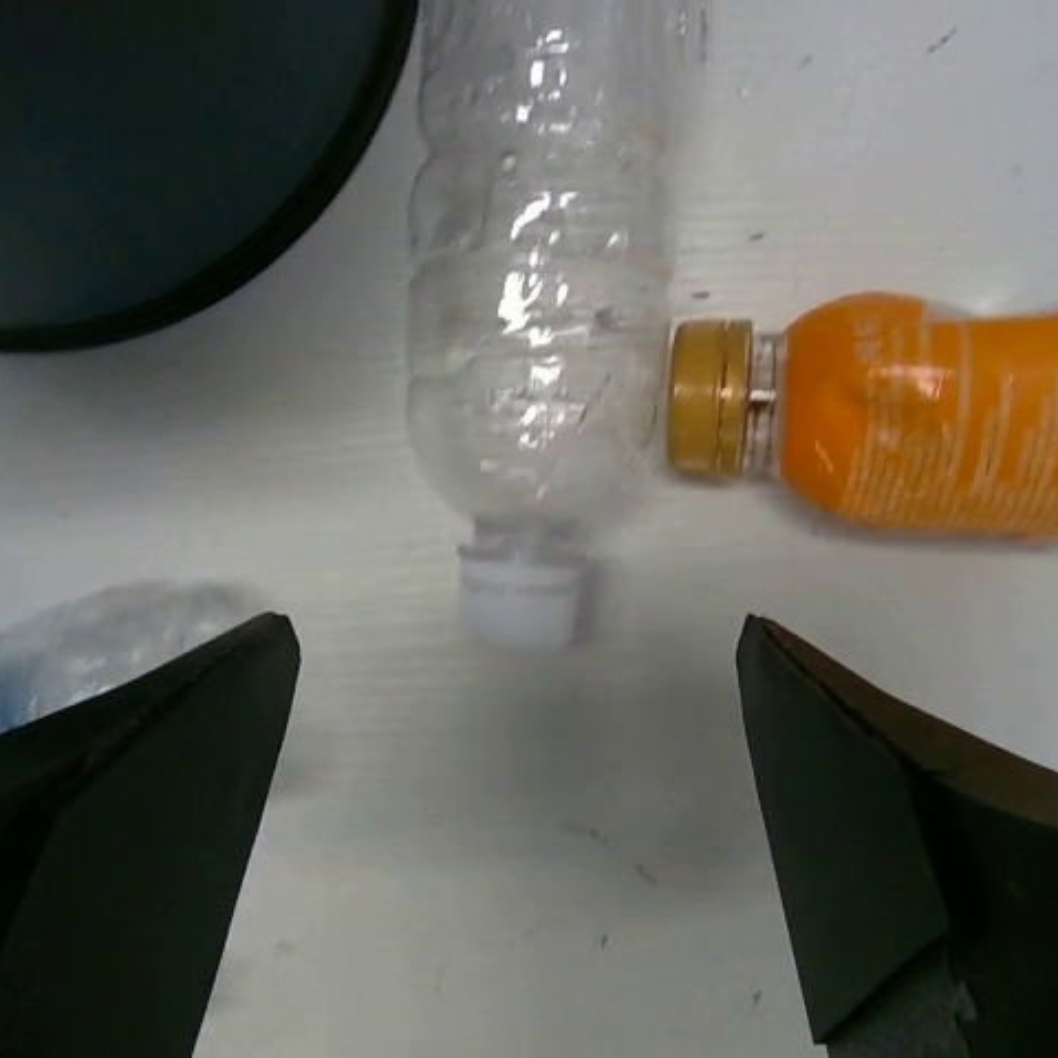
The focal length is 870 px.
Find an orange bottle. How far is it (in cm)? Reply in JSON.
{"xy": [900, 413], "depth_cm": 19.2}
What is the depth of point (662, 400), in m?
0.235
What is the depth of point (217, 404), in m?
0.249
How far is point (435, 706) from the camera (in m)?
0.259
